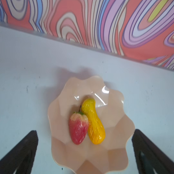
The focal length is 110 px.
Quick check: fingertips to the strawberry-shaped fruit located at (78, 127), along the approach axis, how far, in centimetres? Digits only.
Answer:
13.2
Along the line the hand is pointing, how far ahead of the fingertips does the peach fruit bowl located at (111, 123) lie, in centimetres? Digits only.
Answer:
18.7
Along the approach direction, how far must the gripper still advance to reach the yellow gourd located at (95, 123), in centimetres? Digits only.
Answer:
15.3
What is the lateral distance, with direction, from the gripper tips to the peach fruit bowl located at (111, 123), in centimetres? Digits only. Use signs: + is right.
Answer:
9.6
can u tell if the yellow gourd located at (95, 123) is left or right of gripper
Answer:
right
Give the horizontal offset in the image from the fingertips to the strawberry-shaped fruit located at (78, 127). Report lengths in centimetres. Digits only. Positive means right.
Answer:
-0.9
